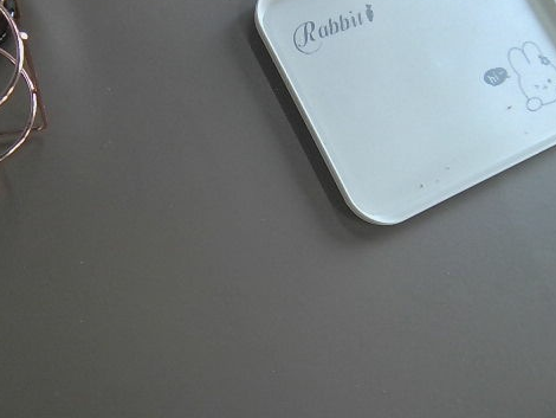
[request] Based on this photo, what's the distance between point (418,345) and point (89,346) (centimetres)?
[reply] About 24.3 cm.
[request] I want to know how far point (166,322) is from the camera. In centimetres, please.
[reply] About 37.1 cm.
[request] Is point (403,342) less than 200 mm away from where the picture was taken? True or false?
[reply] False.
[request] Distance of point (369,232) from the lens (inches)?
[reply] About 17.3 in.
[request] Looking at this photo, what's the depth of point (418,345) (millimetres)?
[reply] About 426 mm.
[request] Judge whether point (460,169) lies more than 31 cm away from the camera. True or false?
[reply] True.
